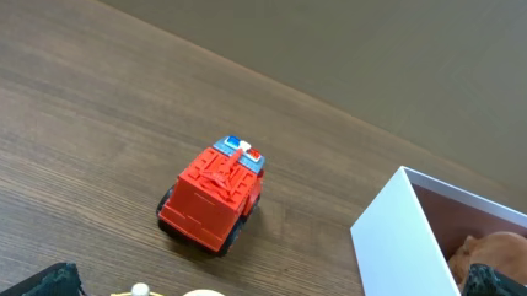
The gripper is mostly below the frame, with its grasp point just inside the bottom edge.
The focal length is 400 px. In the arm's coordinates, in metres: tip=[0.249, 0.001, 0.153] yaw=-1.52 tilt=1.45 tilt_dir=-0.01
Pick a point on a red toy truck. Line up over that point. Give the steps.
Red toy truck: pixel (208, 203)
Where the gripper would land: below the image
Error right in the image: about 0.004 m
Error up in the image: about 0.141 m
Image right, in the arm's axes = (cos(yaw), sin(yaw)) = (cos(-1.52), sin(-1.52)) = (0.051, -0.999)
Image up, in the arm's axes = (-sin(yaw), cos(yaw)) = (0.999, 0.051)
Move = error right * image right + error up * image up = 0.004 * (0.051, -0.999) + 0.141 * (0.999, 0.051) = (0.141, 0.003) m
New position = tip + move = (0.249, 0.001) + (0.141, 0.003) = (0.390, 0.004) m
Length of the move = sqrt(0.141^2 + 0.003^2) = 0.141 m
Lined up already (within 0.02 m)? 0.141 >= 0.02, so no
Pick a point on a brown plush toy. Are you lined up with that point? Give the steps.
Brown plush toy: pixel (503, 251)
Where the gripper would land: below the image
Error right in the image: about 0.269 m
Error up in the image: about 0.180 m
Image right, in the arm's axes = (cos(yaw), sin(yaw)) = (cos(-1.52), sin(-1.52)) = (0.051, -0.999)
Image up, in the arm's axes = (-sin(yaw), cos(yaw)) = (0.999, 0.051)
Move = error right * image right + error up * image up = 0.269 * (0.051, -0.999) + 0.180 * (0.999, 0.051) = (0.194, -0.260) m
New position = tip + move = (0.249, 0.001) + (0.194, -0.260) = (0.443, -0.259) m
Length of the move = sqrt(0.194^2 + (-0.260)^2) = 0.324 m
Lined up (within 0.02 m)? 0.324 >= 0.02, so no
